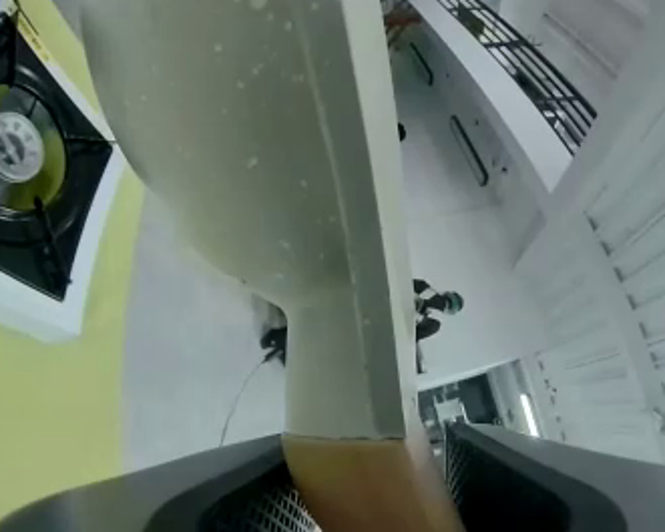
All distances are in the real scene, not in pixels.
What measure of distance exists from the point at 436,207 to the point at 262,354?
2662mm

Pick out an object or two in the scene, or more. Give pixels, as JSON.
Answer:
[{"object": "pan", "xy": [230, 25]}]

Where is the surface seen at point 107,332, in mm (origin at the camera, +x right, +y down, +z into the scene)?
(-313, 87, 378)

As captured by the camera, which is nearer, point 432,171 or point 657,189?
point 657,189

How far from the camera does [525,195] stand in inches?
111.71

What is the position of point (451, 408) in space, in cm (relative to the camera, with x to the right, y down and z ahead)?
(197.5, 247.0, 463.1)

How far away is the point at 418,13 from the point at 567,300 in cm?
470.9

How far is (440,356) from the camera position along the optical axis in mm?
2965

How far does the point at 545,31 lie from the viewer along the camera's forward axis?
4.432 metres

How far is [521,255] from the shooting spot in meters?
2.906

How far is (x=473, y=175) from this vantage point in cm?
365.2

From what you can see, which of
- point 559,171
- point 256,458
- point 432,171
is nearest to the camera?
point 256,458

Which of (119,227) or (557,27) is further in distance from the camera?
(557,27)

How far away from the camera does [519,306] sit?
9.760 feet

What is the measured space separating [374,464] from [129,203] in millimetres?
562

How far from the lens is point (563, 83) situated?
2860 mm

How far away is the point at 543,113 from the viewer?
106.84 inches

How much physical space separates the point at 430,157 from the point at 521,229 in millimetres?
1588
